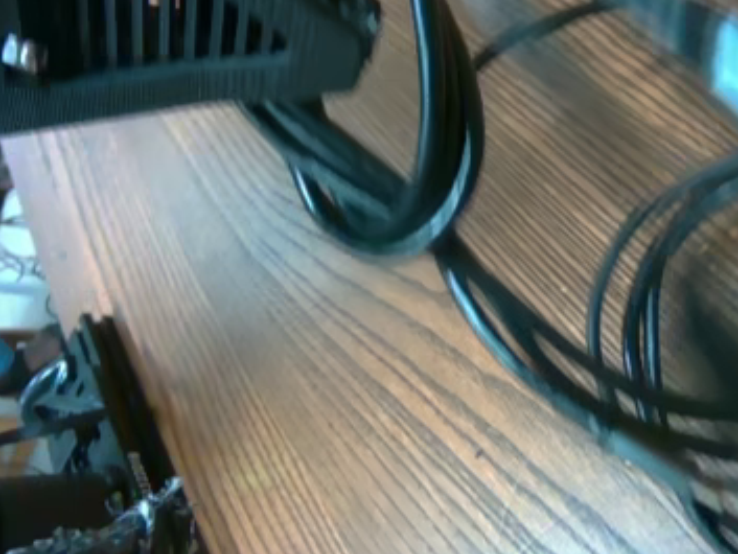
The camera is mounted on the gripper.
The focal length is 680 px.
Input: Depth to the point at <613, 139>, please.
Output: Around 23.0 cm
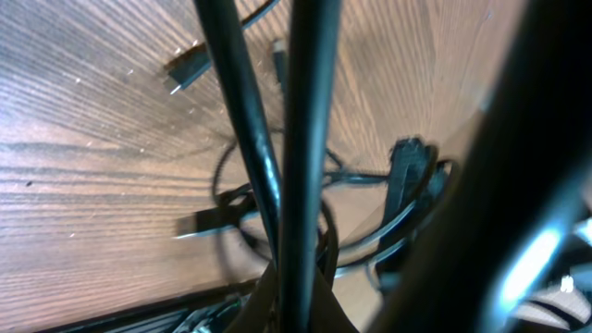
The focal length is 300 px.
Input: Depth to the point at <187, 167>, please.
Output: Around 24.2 cm
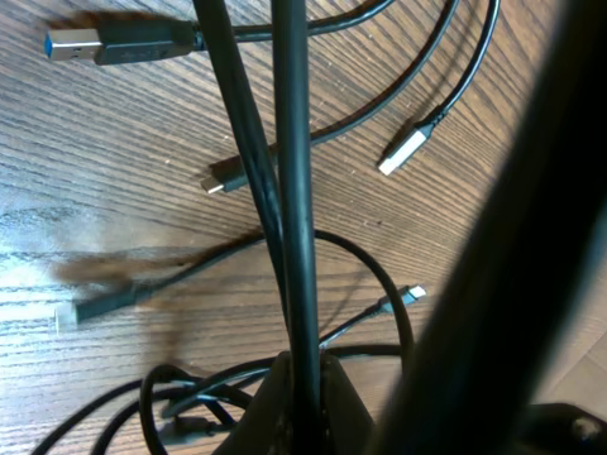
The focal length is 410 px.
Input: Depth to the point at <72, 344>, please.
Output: Around 18.6 cm
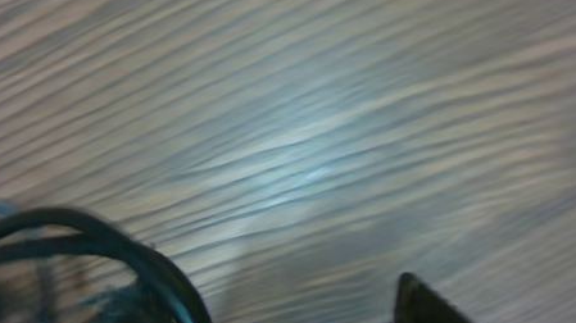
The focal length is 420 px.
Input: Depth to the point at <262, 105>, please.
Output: Around 20.3 cm
